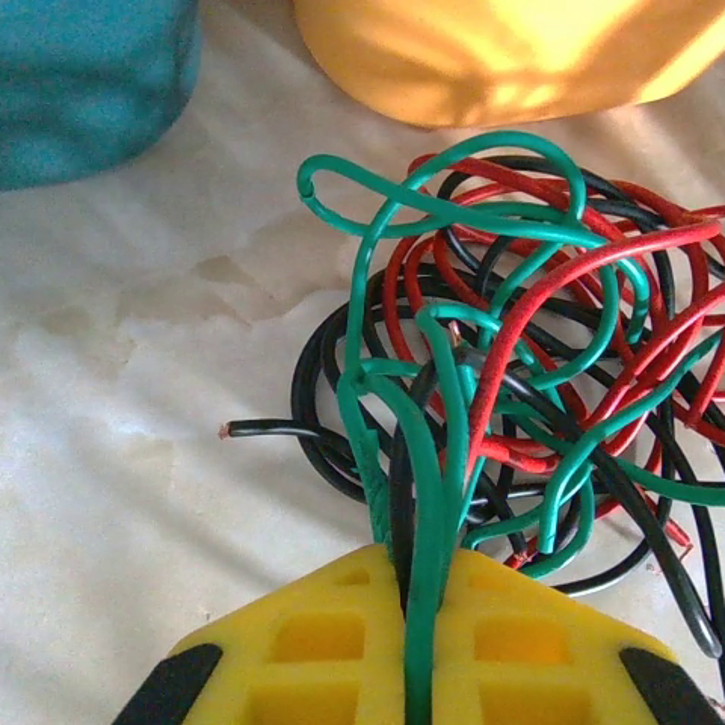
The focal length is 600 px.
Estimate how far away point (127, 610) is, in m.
0.121
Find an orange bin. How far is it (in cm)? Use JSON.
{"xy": [429, 61], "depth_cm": 14.6}
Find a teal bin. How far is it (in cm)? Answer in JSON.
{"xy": [59, 89], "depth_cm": 12.0}
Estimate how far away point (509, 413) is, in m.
0.128
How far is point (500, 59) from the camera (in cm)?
14.7
